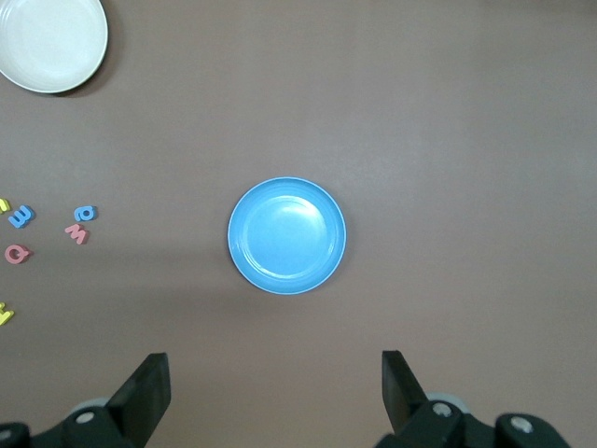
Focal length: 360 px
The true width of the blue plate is 19.6 cm.
